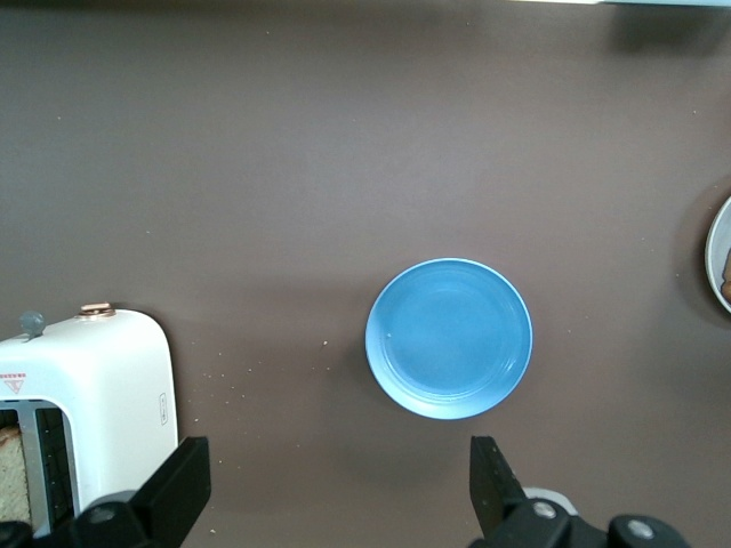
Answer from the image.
### Is it false that the toaster sits right of the photo's centre?
yes

### Would you be wrong to say the toaster is in neither the centre nor the left of the picture?
yes

